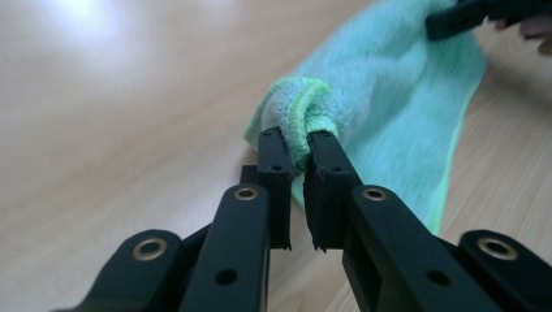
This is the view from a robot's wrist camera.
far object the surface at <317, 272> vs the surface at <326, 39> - The surface at <326, 39>
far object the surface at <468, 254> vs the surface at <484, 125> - The surface at <484, 125>
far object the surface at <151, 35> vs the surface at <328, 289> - The surface at <151, 35>
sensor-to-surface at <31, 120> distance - 16.8 cm
